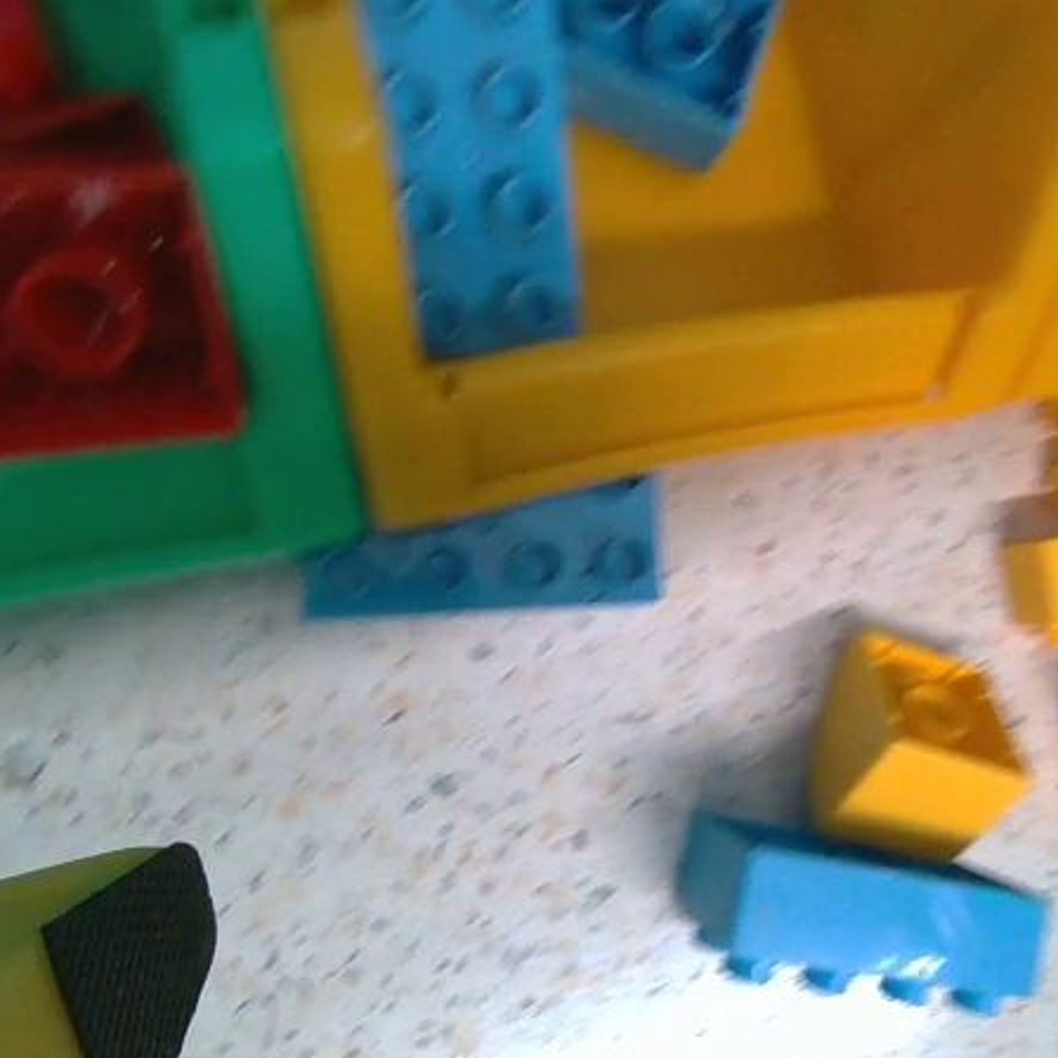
Input: Determine the physical width of the blue brick at x=780, y=896. [mm]
Output: 23mm
Input: I'd like the real length of the blue brick at x=780, y=896, please. [mm]
Output: 68mm
Input: Need depth of the blue brick at x=780, y=896 from the camera. [mm]
Output: 160mm
